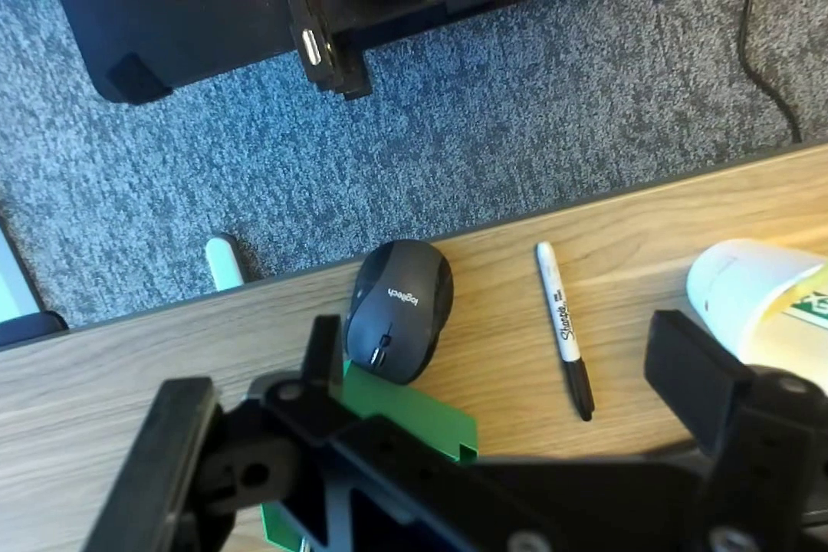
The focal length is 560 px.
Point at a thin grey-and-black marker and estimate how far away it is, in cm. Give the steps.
Pixel: (564, 330)
Opposite edges: (541, 242), (588, 421)
Size in pixels = √((588 - 541)² + (421 - 242)²) = 185 px
Actual size ≈ 13.5 cm
Depth = focal length · actual size / size in pixels = 560 · 13.5 / 185 = 40.9 cm
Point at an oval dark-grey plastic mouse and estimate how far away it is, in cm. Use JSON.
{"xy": [399, 307], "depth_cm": 36.8}
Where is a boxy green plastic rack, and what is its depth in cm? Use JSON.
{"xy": [406, 402], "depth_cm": 39.9}
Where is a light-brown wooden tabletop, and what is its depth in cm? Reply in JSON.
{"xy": [59, 414], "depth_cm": 46.9}
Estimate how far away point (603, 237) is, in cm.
37.7
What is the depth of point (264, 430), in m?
0.111
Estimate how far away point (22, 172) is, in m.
1.227
